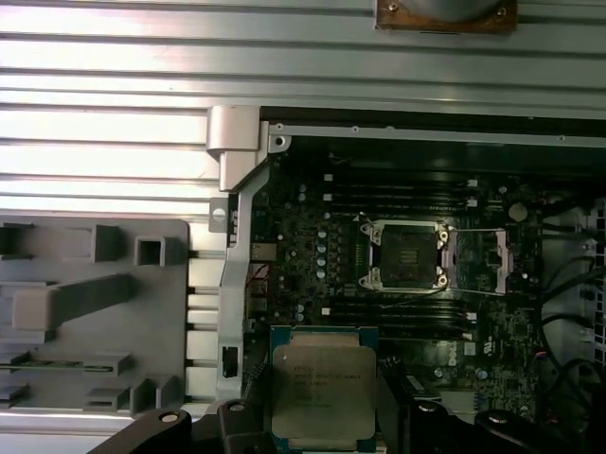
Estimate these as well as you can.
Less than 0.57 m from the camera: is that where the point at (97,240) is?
yes
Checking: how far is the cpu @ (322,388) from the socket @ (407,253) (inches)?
Roughly 10.4 in.
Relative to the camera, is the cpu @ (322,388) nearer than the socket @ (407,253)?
yes
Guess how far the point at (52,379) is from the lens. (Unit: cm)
Estimated at 40.4 cm.
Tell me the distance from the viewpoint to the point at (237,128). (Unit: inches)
The depth is 9.7 in.
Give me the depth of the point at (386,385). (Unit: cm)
13.5 cm from the camera.
